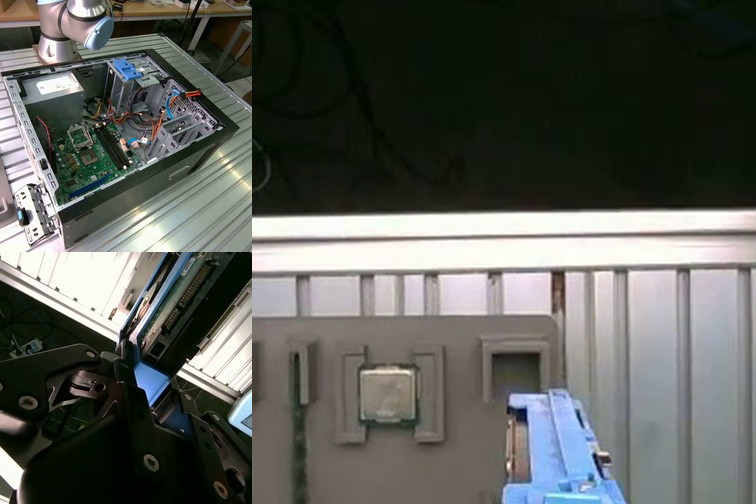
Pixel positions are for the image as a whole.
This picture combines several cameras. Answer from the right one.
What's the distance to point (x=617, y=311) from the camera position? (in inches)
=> 18.2 inches
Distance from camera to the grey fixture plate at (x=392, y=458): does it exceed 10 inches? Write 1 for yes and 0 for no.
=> 1
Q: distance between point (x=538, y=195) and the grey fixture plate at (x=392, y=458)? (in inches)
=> 35.0 inches
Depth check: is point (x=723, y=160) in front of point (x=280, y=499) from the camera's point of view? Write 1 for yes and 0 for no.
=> 0
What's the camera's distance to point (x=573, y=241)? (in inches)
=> 18.1 inches
